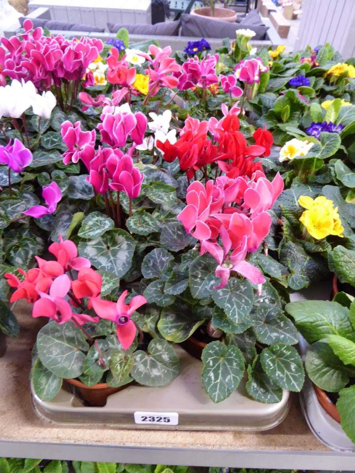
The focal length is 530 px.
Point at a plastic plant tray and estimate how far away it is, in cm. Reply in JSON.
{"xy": [169, 402], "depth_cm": 68.0}
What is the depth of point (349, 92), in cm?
140.7
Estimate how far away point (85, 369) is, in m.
0.641
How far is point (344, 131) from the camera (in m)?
1.032
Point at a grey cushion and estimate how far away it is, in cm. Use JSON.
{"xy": [215, 28], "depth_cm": 234.3}
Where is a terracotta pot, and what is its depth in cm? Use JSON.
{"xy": [94, 391], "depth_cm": 66.1}
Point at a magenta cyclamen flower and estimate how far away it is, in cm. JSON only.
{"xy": [77, 143], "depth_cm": 71.1}
